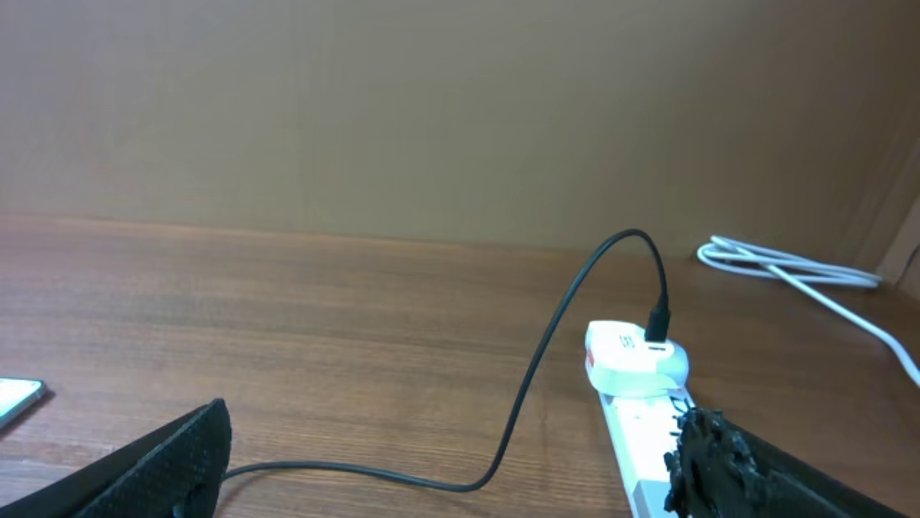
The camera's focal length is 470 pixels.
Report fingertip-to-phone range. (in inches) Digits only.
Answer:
15.7
